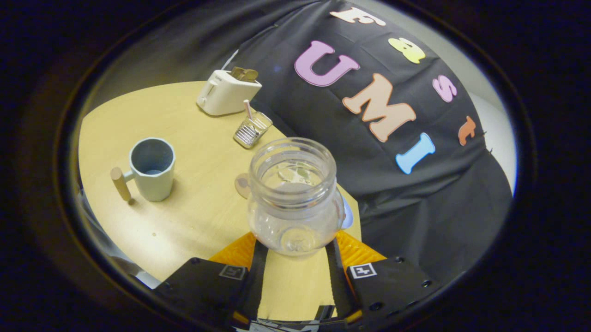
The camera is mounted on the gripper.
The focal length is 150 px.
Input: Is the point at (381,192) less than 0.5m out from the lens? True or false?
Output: False.
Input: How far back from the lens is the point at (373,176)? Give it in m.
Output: 0.845m.
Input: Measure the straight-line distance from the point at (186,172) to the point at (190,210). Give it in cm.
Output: 10.1cm.
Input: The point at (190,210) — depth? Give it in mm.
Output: 235mm.
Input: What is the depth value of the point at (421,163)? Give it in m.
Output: 0.714m.
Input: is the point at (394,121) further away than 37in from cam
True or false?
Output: False.
